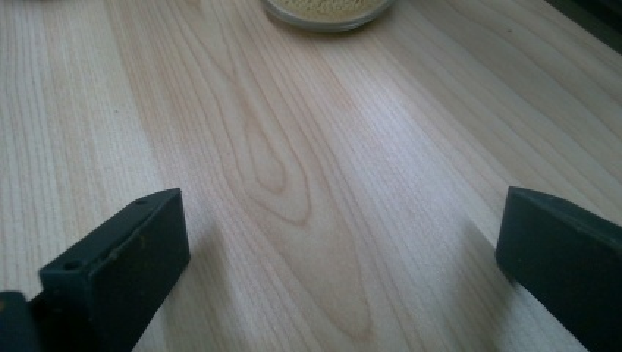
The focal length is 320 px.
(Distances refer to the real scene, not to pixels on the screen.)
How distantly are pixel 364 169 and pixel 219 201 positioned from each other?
64mm

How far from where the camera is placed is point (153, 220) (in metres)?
0.07

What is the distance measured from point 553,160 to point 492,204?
0.132 ft

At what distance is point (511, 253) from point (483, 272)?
36 mm

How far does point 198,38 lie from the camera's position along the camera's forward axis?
18.0 cm

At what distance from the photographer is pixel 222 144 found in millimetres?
147

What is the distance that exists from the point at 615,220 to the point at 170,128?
197 millimetres

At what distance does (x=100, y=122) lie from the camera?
15.3 cm

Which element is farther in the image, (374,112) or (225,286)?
(374,112)

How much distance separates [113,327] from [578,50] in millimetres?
242

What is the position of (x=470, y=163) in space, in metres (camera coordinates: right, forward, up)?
(0.072, 0.143, 0.006)

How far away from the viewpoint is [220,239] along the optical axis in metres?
0.13

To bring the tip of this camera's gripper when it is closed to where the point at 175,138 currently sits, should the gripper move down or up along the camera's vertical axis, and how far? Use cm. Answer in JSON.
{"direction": "up", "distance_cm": 2.4}

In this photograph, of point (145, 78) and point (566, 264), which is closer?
point (566, 264)

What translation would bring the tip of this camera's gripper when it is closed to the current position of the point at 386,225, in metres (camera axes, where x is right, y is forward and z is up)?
(0.022, 0.017, -0.013)

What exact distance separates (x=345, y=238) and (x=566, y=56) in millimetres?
164

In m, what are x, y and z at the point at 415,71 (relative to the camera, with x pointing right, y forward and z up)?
(0.056, 0.169, 0.056)

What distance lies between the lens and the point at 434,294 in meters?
0.12

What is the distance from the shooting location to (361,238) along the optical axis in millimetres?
127

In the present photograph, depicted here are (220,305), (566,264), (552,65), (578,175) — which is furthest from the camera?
(552,65)

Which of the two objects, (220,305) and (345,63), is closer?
(220,305)

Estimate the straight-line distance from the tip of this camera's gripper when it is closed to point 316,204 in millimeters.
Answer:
23

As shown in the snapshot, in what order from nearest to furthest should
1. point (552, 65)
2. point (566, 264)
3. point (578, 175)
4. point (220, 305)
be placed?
point (566, 264), point (220, 305), point (578, 175), point (552, 65)

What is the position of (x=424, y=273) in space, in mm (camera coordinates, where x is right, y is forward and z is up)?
(43, 120, -37)

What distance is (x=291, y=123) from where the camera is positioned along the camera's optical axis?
153mm

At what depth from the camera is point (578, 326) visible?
0.226 feet

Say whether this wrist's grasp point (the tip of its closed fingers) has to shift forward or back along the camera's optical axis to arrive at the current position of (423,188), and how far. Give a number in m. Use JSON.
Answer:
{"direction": "forward", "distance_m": 0.025}
